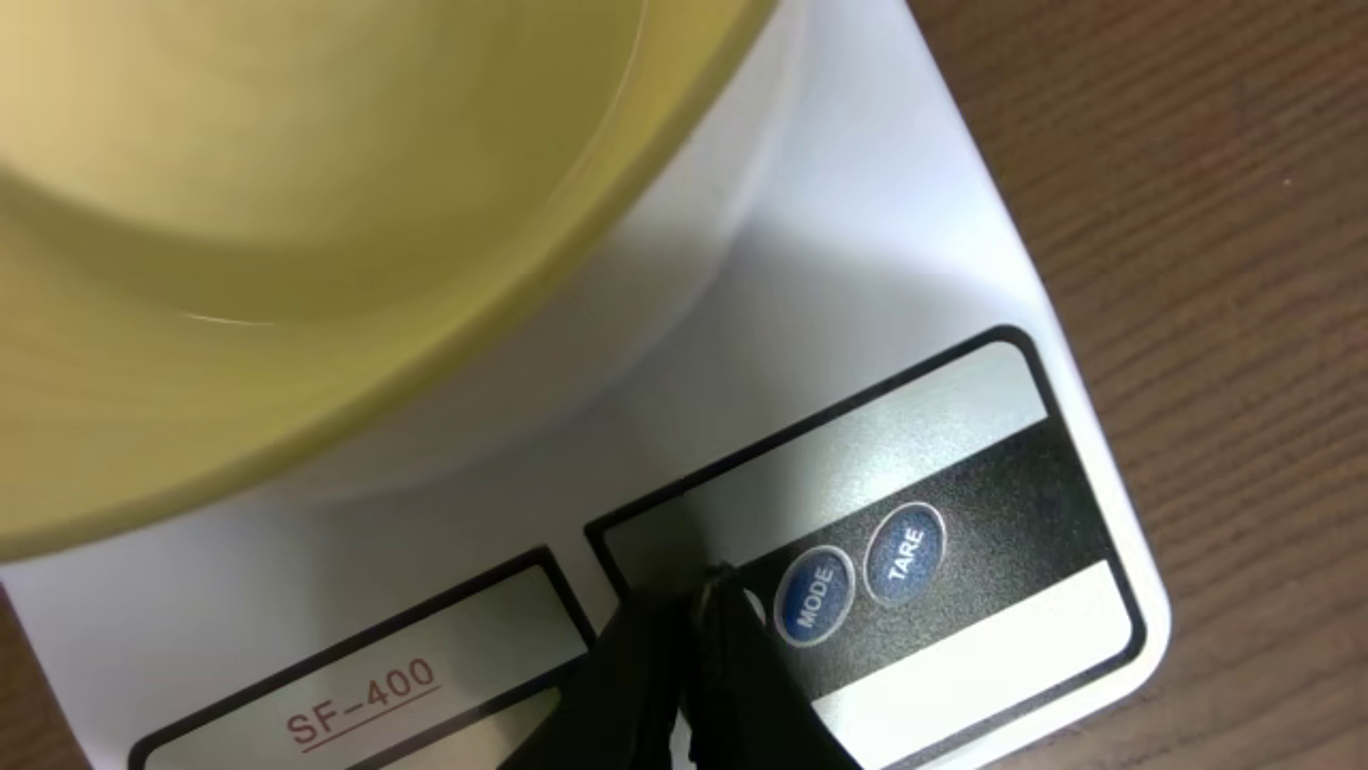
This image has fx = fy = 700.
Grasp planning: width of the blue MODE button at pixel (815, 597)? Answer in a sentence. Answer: To grasp the blue MODE button at pixel (815, 597), the gripper must open about 1.4 centimeters.
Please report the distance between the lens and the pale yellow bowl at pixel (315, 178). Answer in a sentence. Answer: The depth at the pale yellow bowl at pixel (315, 178) is 8.1 centimeters.
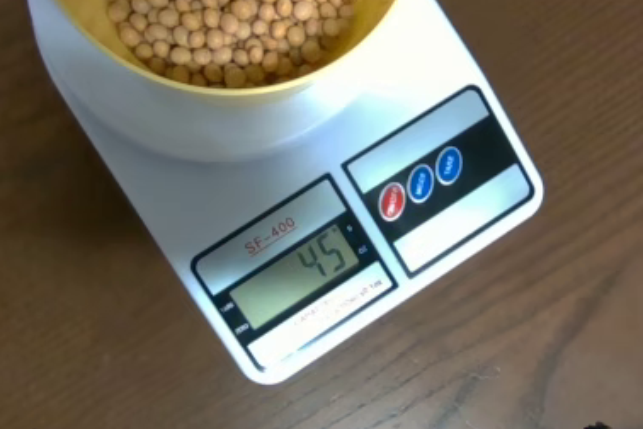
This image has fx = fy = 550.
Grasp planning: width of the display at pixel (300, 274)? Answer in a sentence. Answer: To grasp the display at pixel (300, 274), the gripper must open about 1.7 centimeters.
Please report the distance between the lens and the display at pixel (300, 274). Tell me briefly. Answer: The depth at the display at pixel (300, 274) is 22.6 centimeters.
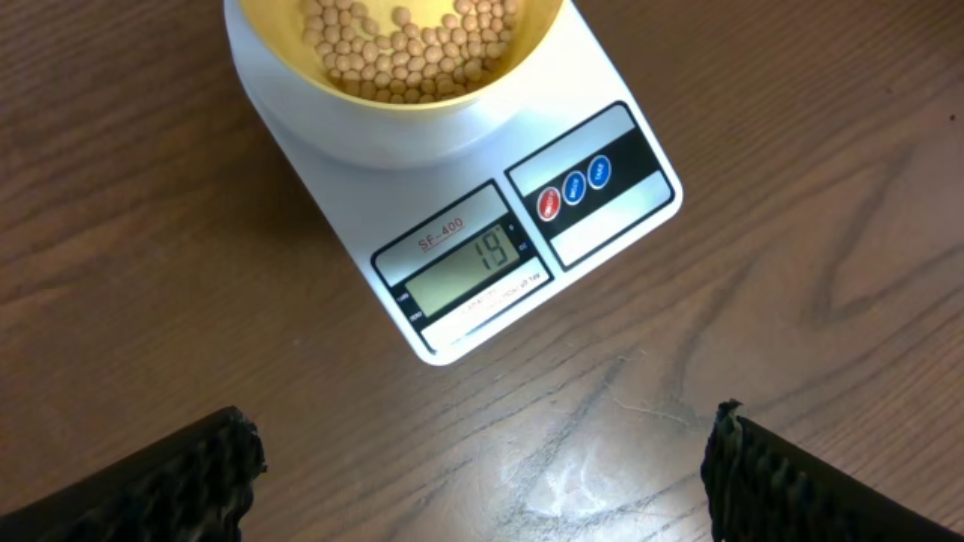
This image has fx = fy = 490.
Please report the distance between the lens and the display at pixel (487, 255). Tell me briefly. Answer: The depth at the display at pixel (487, 255) is 22.7 centimeters.
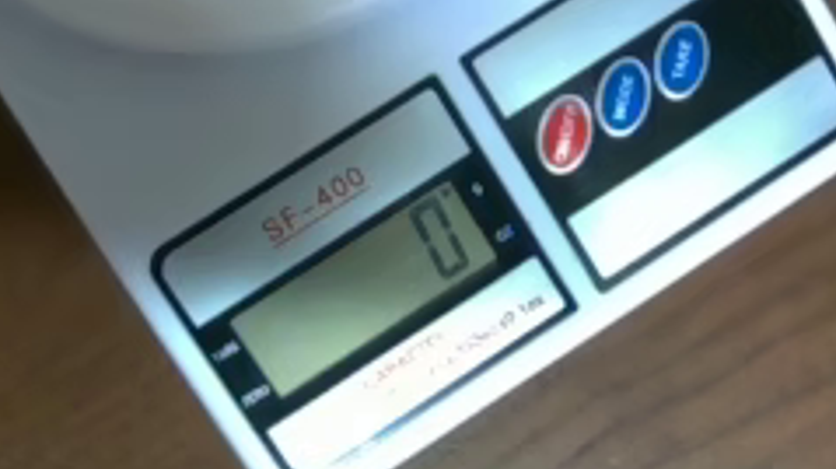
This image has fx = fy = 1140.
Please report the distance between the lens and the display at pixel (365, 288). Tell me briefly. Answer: The depth at the display at pixel (365, 288) is 22.5 centimeters.
